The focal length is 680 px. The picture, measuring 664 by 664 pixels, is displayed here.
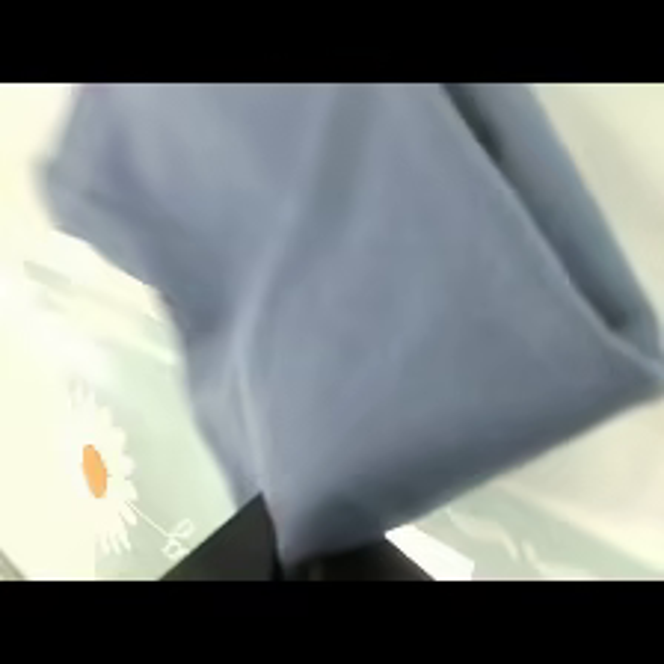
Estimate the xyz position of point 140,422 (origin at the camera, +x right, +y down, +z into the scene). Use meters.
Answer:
(-0.096, 0.035, 0.441)

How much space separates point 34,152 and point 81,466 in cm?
23.4

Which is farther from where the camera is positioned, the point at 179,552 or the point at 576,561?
the point at 179,552

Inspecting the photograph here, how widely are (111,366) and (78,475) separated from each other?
11.6 centimetres

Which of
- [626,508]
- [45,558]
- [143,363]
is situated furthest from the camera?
[45,558]

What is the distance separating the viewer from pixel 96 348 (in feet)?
1.549

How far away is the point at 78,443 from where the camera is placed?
51.8 cm

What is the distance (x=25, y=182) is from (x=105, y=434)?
201mm

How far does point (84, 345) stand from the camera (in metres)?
0.486

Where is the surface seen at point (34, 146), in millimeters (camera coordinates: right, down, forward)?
(-182, -160, 489)

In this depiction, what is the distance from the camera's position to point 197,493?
1.324ft

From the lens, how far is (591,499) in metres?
0.213

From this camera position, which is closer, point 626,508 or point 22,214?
point 626,508

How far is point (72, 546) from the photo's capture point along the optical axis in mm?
554

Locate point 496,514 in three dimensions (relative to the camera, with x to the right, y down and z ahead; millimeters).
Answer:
(74, 52, 241)

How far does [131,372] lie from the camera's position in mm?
439

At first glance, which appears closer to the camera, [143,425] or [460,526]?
[460,526]

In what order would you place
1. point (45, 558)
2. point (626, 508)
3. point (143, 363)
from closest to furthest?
point (626, 508) < point (143, 363) < point (45, 558)

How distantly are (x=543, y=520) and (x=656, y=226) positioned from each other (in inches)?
3.92

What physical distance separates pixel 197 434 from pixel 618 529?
0.239 m

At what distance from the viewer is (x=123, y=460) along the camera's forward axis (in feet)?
1.546

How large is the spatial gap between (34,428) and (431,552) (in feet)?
1.337

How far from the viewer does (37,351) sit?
21.63 inches
